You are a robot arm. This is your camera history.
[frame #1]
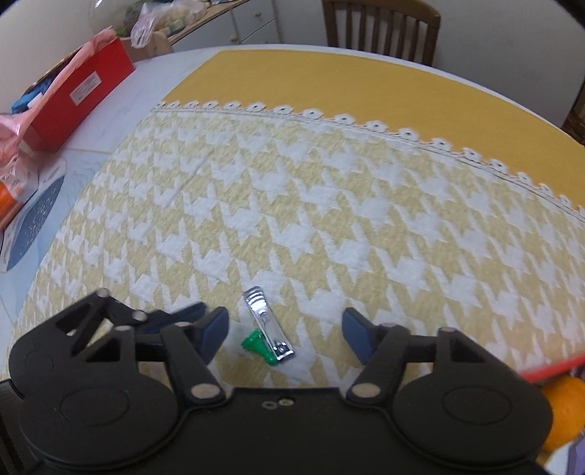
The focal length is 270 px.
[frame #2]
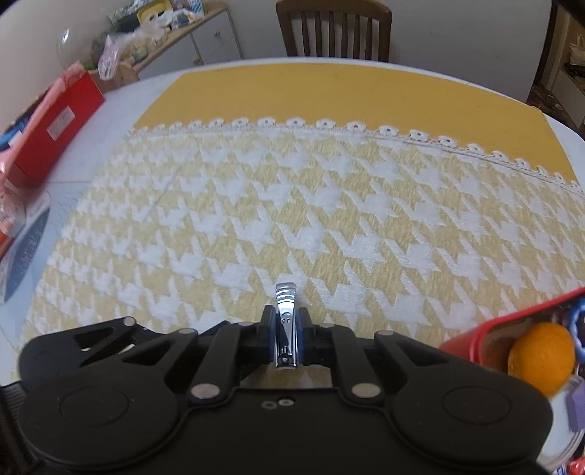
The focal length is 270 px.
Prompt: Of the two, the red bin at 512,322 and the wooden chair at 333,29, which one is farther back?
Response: The wooden chair

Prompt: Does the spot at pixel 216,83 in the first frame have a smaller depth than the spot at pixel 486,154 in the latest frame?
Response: No

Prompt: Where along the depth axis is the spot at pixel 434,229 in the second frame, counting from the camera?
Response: 204 millimeters

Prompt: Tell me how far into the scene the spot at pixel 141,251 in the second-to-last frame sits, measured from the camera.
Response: 224 millimeters

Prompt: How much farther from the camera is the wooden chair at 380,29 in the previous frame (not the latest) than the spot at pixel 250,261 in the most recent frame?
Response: 474 millimeters

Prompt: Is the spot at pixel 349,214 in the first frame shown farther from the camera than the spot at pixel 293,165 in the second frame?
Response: No

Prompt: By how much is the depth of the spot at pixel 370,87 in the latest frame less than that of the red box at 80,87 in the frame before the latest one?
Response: 52 millimeters

